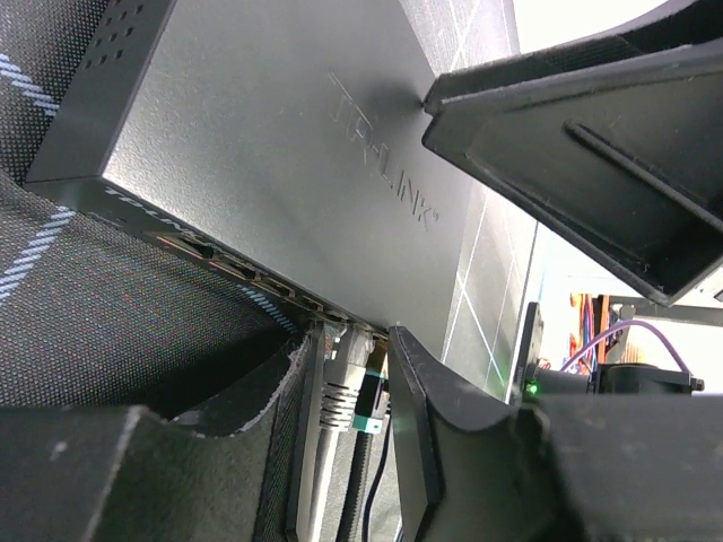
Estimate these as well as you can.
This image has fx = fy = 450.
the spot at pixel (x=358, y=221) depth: 12.8 centimetres
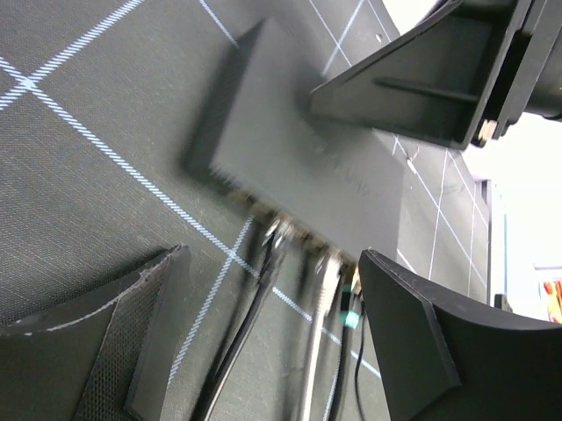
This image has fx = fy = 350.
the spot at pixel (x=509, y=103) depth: 15.1 centimetres
